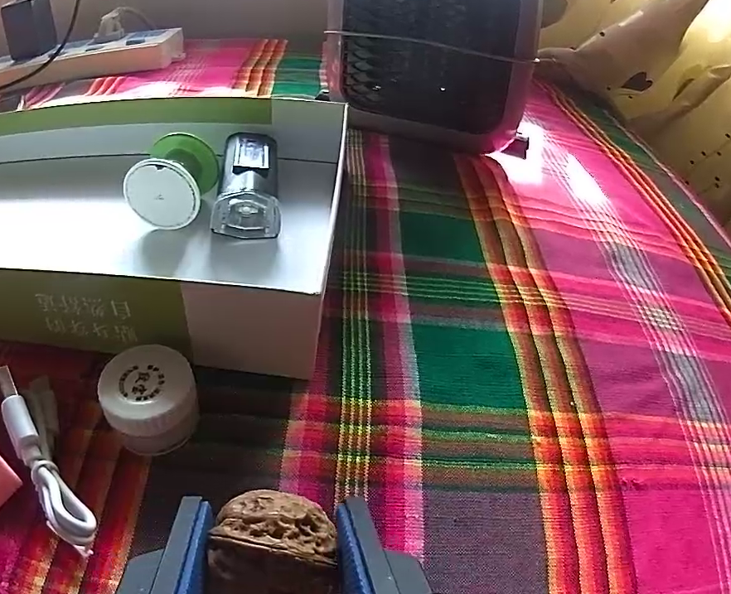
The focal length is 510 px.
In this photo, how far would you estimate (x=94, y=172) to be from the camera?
0.788 ft

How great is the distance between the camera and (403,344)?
6.78 inches

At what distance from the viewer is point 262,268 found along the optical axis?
0.192m

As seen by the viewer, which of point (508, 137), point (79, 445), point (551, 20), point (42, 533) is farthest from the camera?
point (551, 20)

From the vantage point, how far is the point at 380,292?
7.54 inches

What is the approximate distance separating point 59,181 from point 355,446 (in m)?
0.213

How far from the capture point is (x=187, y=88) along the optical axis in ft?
1.166

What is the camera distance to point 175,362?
5.15 inches

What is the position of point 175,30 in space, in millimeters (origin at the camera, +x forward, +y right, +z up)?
(430, -170, 272)

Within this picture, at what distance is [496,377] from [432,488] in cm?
5.0

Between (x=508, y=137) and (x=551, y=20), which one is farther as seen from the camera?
(x=551, y=20)

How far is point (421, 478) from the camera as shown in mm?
135

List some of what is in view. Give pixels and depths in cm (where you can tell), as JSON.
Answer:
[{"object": "power strip", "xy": [65, 65], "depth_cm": 38.2}, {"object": "white cable", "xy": [48, 467]}, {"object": "brown walnut", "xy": [272, 562], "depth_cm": 9.6}, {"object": "green-and-white spool", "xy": [166, 190], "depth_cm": 19.2}, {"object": "white jar", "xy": [147, 397], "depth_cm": 12.1}, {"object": "fan heater", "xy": [433, 45], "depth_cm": 25.2}]

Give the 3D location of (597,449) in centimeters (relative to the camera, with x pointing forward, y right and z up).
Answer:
(15.0, 7.8, -4.6)

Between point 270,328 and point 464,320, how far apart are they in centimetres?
7.8

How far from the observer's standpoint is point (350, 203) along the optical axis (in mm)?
237

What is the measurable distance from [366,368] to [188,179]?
0.102 m

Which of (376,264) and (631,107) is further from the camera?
(631,107)
